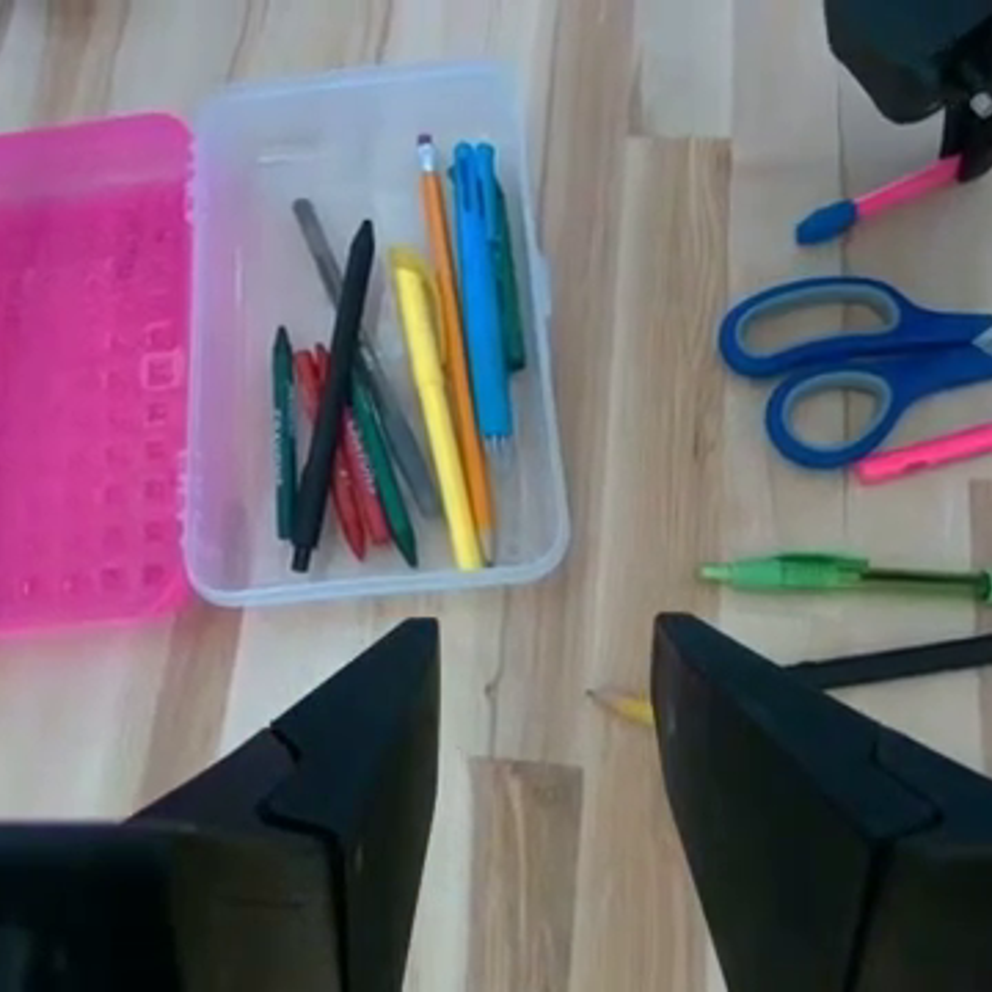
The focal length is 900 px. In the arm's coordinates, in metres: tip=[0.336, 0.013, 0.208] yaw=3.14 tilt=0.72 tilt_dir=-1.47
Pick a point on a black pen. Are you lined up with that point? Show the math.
Black pen: at (348, 312)
Where the gripper would land if it went straight down: (560, 784)
Error right in the picture ≈ -0.075 m
Error up in the picture ≈ 0.178 m
Picture right, in the arm's axes = (cos(yaw), sin(yaw)) = (cos(3.14), sin(3.14)) = (-1.000, 0.002)
Picture up, in the arm's axes = (-sin(yaw), cos(yaw)) = (-0.002, -1.000)
Move = error right × picture right + error up × picture up = -0.075 × (-1.000, 0.002) + 0.178 × (-0.002, -1.000) = (0.075, -0.178) m
Goal = tip + move = (0.336, 0.013) + (0.075, -0.178) = (0.411, -0.165) m
Length of the move = √(0.075² + (-0.178)²) = 0.193 m
Lined up (within 0.02 m)? 0.193 ≥ 0.02, so no
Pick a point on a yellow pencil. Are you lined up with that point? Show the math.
Yellow pencil: at (403, 260)
Where the gripper would land if it went straight down: (560, 784)
Error right in the picture ≈ -0.053 m
Error up in the picture ≈ 0.198 m
Picture right, in the arm's axes = (cos(yaw), sin(yaw)) = (cos(3.14), sin(3.14)) = (-1.000, 0.002)
Picture up, in the arm's axes = (-sin(yaw), cos(yaw)) = (-0.002, -1.000)
Move = error right × picture right + error up × picture up = -0.053 × (-1.000, 0.002) + 0.198 × (-0.002, -1.000) = (0.053, -0.198) m
Goal = tip + move = (0.336, 0.013) + (0.053, -0.198) = (0.389, -0.185) m
Length of the move = √(0.053² + (-0.198)²) = 0.205 m
Lined up (within 0.02 m)? 0.205 ≥ 0.02, so no
